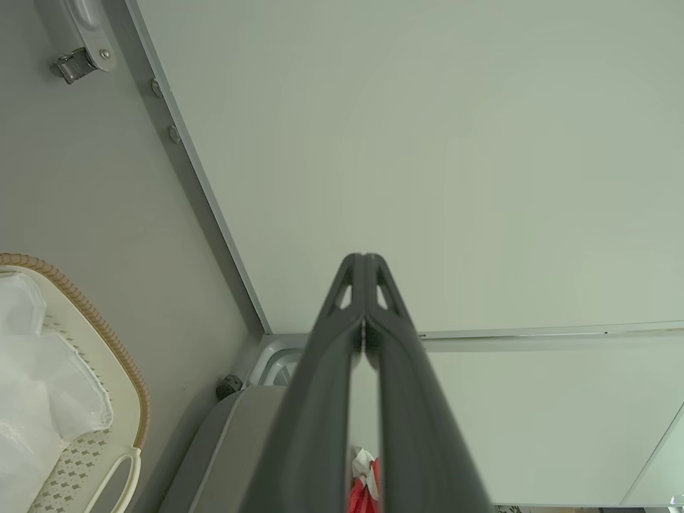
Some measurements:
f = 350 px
Prompt: Which lies at a shorter distance from the camera: pixel (477, 268) or the basket at (110, 356)? Answer in a sentence.
Response: Between pixel (477, 268) and the basket at (110, 356), the one more in the foreground is the basket at (110, 356).

Prompt: Which lies at a shorter distance from the camera: pixel (561, 437) or pixel (273, 303)? Answer in a sentence.
Response: Between pixel (561, 437) and pixel (273, 303), the one more in the foreground is pixel (273, 303).

Prompt: Which lies at a shorter distance from the camera: pixel (204, 130) or pixel (630, 435)? Answer in a sentence.
Response: Between pixel (204, 130) and pixel (630, 435), the one more in the foreground is pixel (204, 130).

Prompt: Which lies at a shorter distance from the camera: pixel (586, 92) or pixel (628, 380)? Answer in a sentence.
Response: Between pixel (586, 92) and pixel (628, 380), the one more in the foreground is pixel (586, 92).

Prompt: What is the distance between pixel (204, 130) and the basket at (110, 356), measured point to point? Answer in a sentence.
Response: The distance from pixel (204, 130) to the basket at (110, 356) is 44.1 centimetres.

